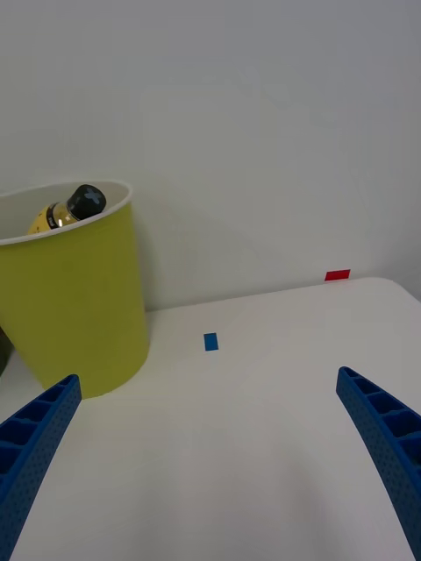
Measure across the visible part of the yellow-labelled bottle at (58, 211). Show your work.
Actual size ~ 7.8 cm
Edge pixels: (32, 223), (103, 193)
Size in the image = sqrt((103 - 32)**2 + (223 - 193)**2) = 77 px
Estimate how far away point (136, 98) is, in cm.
42.4
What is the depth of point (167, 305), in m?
0.593
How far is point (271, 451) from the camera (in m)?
0.350
